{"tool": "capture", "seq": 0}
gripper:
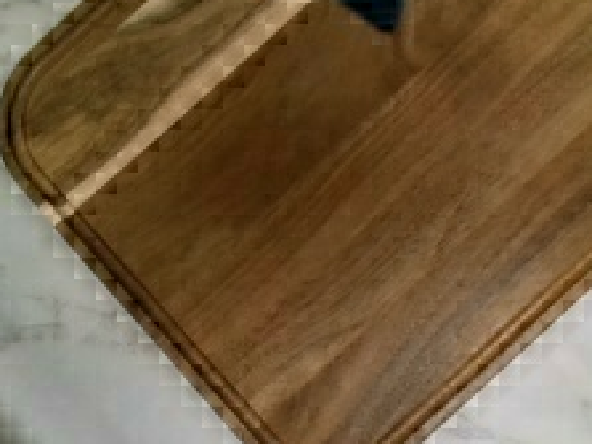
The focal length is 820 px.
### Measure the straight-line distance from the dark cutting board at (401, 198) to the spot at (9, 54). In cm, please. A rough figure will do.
25 cm

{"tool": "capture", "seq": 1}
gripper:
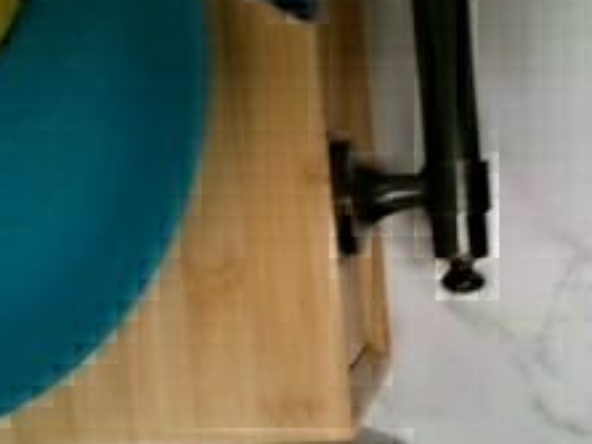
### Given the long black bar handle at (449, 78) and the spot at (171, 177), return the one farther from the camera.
That would be the long black bar handle at (449, 78).

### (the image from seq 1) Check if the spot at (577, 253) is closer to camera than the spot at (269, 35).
no

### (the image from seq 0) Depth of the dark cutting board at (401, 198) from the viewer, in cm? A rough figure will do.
The camera is 45 cm from the dark cutting board at (401, 198).

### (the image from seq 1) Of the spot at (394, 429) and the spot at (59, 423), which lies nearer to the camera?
The spot at (59, 423) is closest.

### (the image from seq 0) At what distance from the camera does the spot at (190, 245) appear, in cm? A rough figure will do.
Estimated at 46 cm.

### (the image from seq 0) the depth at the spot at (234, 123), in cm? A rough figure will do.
Somewhere near 46 cm.

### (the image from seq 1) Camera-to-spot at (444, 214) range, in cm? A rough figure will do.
30 cm from the camera.

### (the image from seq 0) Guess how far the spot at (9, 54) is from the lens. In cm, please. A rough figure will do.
50 cm from the camera.

